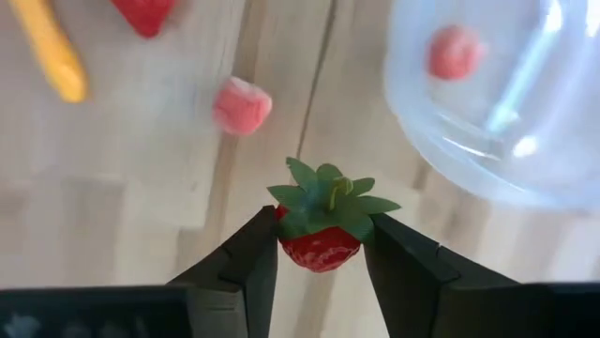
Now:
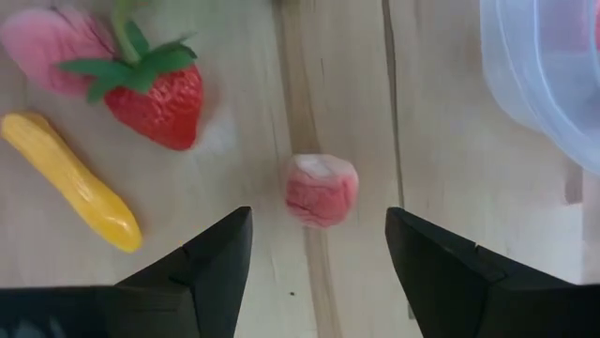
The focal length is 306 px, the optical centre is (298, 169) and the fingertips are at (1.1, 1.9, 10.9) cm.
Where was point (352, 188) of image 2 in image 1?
[265, 108]
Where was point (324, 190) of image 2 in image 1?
[243, 101]
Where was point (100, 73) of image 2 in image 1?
out of view
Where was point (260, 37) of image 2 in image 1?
out of view
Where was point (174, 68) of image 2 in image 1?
out of view
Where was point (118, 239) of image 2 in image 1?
[65, 86]
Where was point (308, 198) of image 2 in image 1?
[230, 104]
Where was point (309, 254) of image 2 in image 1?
[220, 150]
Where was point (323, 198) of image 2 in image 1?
[240, 106]
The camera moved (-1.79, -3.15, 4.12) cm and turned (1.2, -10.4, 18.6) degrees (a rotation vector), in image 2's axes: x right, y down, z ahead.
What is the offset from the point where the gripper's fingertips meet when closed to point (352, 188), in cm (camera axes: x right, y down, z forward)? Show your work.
Same point in image 1: (265, 108)
Lens distortion: small
With the camera's turn undone = (265, 108) rotated by (-1.2, 10.4, -18.6) degrees = (303, 120)
Disparity in y = 120 - 188 = -68 px
Pixels from centre = 120 - 169 = -49 px
Depth = (focal length * move down - pixels from centre * move ahead) / disparity = (306 * (-3.15) - (-49) * 4.12) / (-68) = (-963.9 - (-201.88)) / (-68) = -762.02 / (-68) = 11.2 cm
Right of the camera = (x - centre x) * depth / focal length = (352 - 298) * 11.2 / 306 = 2.0 cm
Down from the camera = (y - centre y) * depth / focal length = (188 - 169) * 11.2 / 306 = 0.7 cm
Offset = (right, down, depth) - fingertips = (2.0, 0.7, 11.2) - (1.1, 1.9, 10.9) = (0.9, -1.2, 0.3) cm
Is that point where the fingertips would close? maybe
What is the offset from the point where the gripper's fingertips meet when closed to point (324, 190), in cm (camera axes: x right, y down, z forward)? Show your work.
Same point in image 1: (243, 101)
Lens distortion: small
With the camera's turn undone = (243, 101) rotated by (-1.2, 10.4, -18.6) degrees = (281, 121)
Disparity in y = 121 - 190 = -69 px
Pixels from centre = 121 - 169 = -48 px
Depth = (focal length * move down - pixels from centre * move ahead) / disparity = (306 * (-3.15) - (-48) * 4.12) / (-69) = (-963.9 - (-197.76)) / (-69) = -766.14 / (-69) = 11.1 cm
Right of the camera = (x - centre x) * depth / focal length = (324 - 298) * 11.1 / 306 = 0.9 cm
Down from the camera = (y - centre y) * depth / focal length = (190 - 169) * 11.1 / 306 = 0.8 cm
Offset = (right, down, depth) - fingertips = (0.9, 0.8, 11.1) - (1.1, 1.9, 10.9) = (-0.2, -1.1, 0.2) cm
Is that point where the fingertips would close? maybe
